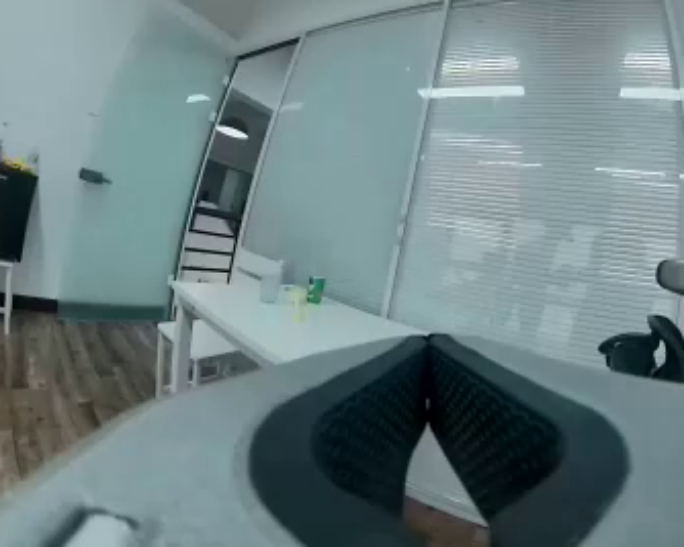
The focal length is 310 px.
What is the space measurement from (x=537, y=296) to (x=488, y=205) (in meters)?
0.399

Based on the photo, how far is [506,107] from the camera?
101.7cm

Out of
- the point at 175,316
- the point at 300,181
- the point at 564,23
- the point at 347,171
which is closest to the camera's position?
the point at 564,23

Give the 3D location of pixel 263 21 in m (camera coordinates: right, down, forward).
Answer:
(-0.847, -2.127, 2.205)

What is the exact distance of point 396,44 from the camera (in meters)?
1.362

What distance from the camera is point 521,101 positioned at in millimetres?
976

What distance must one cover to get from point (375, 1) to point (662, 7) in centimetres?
164.6

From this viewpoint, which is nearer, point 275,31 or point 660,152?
point 660,152

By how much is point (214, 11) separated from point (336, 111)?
1.857 metres

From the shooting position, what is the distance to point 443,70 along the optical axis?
1.194 m

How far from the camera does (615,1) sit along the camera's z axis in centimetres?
63.4

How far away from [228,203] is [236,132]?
2.570ft

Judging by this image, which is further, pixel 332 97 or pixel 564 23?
pixel 332 97

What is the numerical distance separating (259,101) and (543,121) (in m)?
2.954

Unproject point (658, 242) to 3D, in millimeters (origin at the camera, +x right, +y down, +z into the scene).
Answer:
(1048, -30, 703)

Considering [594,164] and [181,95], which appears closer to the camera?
[594,164]

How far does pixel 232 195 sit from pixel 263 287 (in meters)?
2.531

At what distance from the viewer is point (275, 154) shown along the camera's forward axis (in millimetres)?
1909

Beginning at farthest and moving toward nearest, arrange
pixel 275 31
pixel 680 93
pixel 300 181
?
pixel 275 31 > pixel 300 181 > pixel 680 93

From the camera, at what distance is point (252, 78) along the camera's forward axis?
8.699ft

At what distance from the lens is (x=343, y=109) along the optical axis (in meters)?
1.576

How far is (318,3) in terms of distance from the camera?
1778 millimetres

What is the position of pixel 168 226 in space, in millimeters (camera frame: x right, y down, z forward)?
(-1473, -328, 2590)
